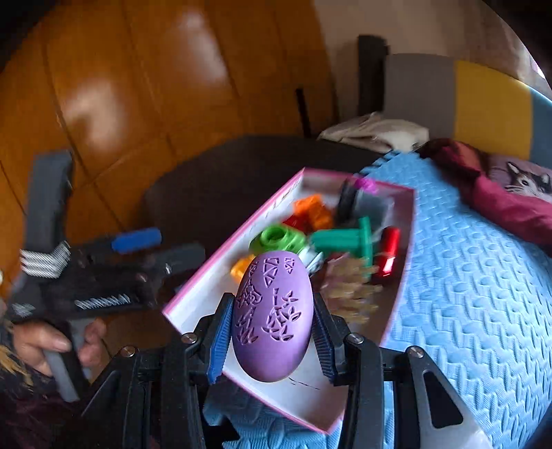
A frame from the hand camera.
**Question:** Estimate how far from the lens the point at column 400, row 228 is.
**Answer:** about 8.9 inches

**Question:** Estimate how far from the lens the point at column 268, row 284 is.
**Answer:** about 4.2 inches

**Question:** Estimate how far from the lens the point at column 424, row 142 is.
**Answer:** about 21.5 inches

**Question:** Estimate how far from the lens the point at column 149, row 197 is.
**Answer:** about 24.2 inches

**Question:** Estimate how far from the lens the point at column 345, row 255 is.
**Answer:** about 6.3 inches

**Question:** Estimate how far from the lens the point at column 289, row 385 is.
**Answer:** about 5.7 inches

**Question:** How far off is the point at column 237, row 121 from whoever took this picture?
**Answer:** about 36.3 inches

